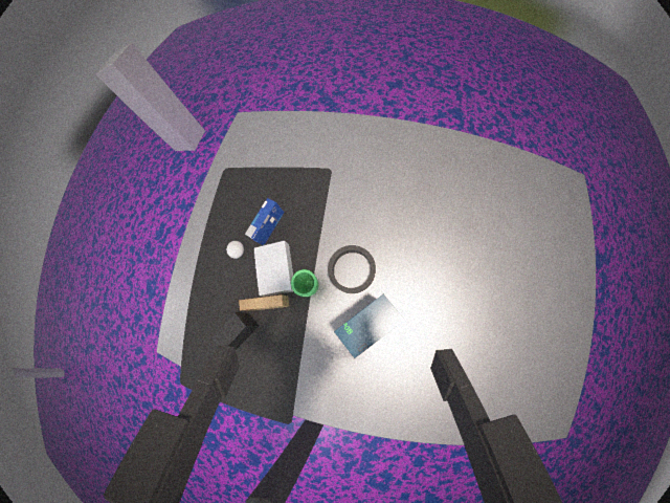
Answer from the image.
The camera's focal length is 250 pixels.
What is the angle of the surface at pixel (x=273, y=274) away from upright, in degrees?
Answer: about 90 deg
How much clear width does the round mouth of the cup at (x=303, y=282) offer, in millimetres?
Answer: about 41 mm
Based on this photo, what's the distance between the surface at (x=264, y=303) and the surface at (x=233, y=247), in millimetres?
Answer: about 145 mm
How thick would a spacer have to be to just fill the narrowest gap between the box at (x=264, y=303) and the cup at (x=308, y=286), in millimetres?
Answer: about 28 mm
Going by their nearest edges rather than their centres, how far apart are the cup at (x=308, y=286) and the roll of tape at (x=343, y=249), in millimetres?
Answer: about 23 mm
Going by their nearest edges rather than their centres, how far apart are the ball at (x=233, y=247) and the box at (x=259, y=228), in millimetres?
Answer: about 28 mm
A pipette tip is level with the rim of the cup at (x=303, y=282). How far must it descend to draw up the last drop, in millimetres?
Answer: about 53 mm
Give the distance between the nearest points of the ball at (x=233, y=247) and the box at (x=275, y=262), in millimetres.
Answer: about 34 mm
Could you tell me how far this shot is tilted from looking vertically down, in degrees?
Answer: about 16 deg
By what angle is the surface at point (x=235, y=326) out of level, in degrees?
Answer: about 1 deg
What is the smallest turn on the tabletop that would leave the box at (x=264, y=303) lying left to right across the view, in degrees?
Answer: about 8 deg
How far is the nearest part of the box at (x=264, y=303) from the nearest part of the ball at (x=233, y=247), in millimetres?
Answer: about 99 mm
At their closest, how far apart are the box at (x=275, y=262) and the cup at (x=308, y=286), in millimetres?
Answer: about 10 mm
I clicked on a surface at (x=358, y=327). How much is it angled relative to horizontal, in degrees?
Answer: about 0 deg
